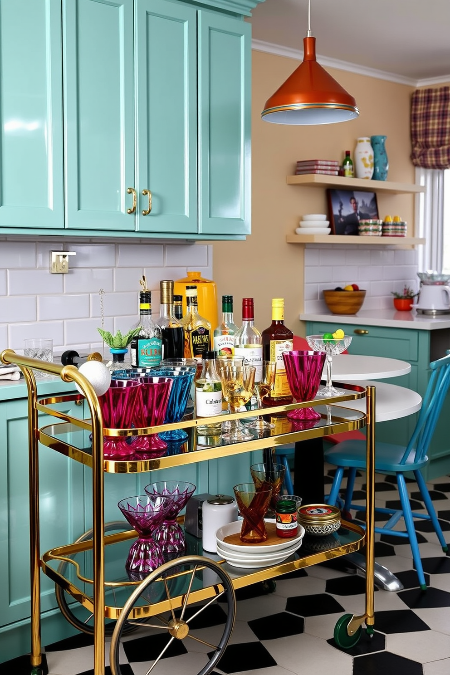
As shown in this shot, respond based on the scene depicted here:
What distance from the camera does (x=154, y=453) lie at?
177 cm

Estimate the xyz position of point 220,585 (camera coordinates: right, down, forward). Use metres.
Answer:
(-0.01, 0.66, 1.90)

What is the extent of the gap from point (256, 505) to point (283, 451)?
120 centimetres

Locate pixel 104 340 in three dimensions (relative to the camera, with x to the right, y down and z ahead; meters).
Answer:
(-0.42, 0.01, 2.52)

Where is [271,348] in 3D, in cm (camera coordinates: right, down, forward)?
(14, 3, 223)

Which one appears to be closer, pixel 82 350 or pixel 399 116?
pixel 82 350

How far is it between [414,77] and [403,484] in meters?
3.25

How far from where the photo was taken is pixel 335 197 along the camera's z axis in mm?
4547

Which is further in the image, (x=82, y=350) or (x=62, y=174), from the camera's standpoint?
(x=82, y=350)

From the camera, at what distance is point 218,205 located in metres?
2.97

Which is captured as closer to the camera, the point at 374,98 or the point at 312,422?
the point at 312,422

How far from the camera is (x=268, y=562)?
2.03m

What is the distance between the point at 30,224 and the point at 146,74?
756 mm

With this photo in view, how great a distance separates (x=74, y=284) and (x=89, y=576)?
119 cm

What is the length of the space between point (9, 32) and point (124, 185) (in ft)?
2.06

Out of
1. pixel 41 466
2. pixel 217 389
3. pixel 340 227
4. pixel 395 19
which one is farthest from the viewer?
pixel 340 227

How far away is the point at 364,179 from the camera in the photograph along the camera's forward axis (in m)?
4.47

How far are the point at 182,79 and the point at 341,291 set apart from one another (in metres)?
2.02

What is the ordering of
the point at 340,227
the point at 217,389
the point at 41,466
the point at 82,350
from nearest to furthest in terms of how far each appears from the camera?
the point at 217,389, the point at 41,466, the point at 82,350, the point at 340,227

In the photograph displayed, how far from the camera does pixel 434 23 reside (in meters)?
3.78

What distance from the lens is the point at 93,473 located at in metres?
1.66

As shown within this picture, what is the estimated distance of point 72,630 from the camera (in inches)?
96.7

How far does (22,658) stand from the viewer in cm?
232
